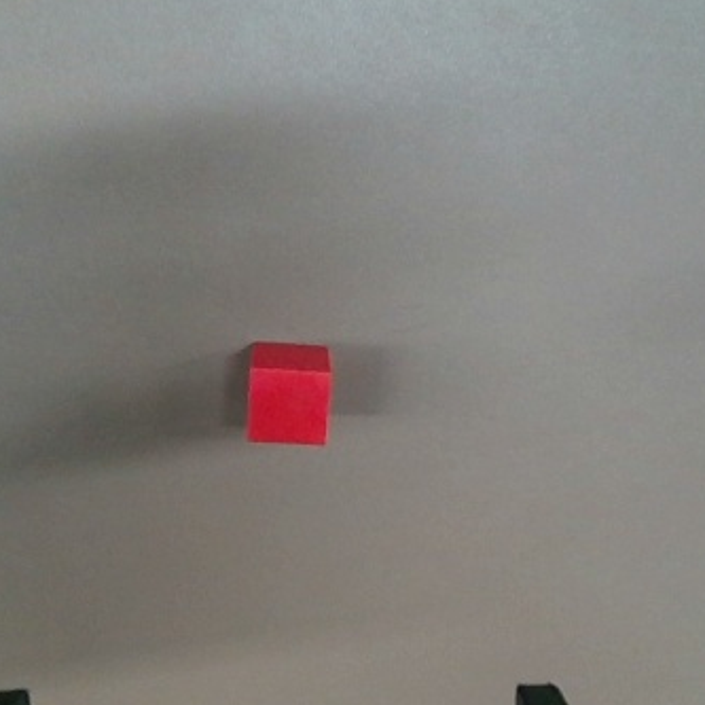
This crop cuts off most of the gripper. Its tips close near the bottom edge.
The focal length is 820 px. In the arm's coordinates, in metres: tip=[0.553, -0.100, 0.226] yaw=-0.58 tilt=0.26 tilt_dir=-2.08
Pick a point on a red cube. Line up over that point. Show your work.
Red cube: pixel (291, 392)
Where the gripper would land: (289, 371)
Offset right in the image ≈ 0.000 m
Offset up in the image ≈ -0.009 m
Image right, in the arm's axes = (cos(yaw), sin(yaw)) = (cos(-0.58), sin(-0.58)) = (0.836, -0.548)
Image up, in the arm's axes = (-sin(yaw), cos(yaw)) = (0.548, 0.836)
Move = offset right × image right + offset up × image up = 0.000 × (0.836, -0.548) + (-0.009) × (0.548, 0.836) = (-0.005, -0.008) m
Goal = tip + move = (0.553, -0.100) + (-0.005, -0.008) = (0.548, -0.108) m
Distance to move = √((-0.005)² + (-0.008)²) = 0.009 m
Lined up before moving (within 0.02 m)? 0.009 < 0.02, so yes
